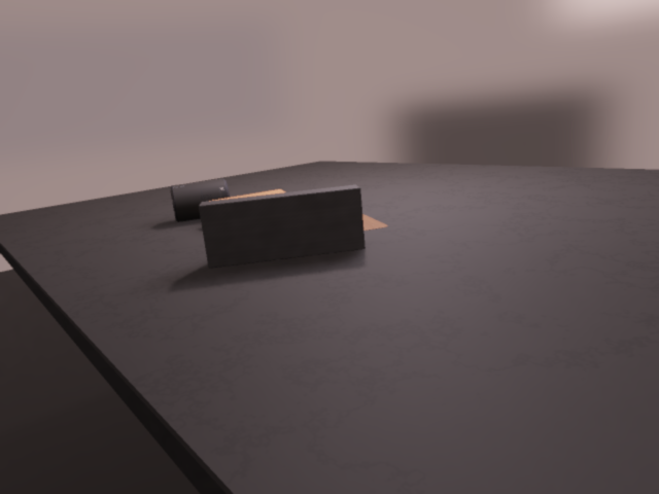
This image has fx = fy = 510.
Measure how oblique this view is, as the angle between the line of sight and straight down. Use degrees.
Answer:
Roughly 75 deg.
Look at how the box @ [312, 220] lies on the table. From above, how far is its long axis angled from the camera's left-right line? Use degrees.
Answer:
Roughly 7 deg.
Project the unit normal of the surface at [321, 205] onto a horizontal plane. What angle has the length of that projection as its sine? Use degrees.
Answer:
Roughly 90 deg.
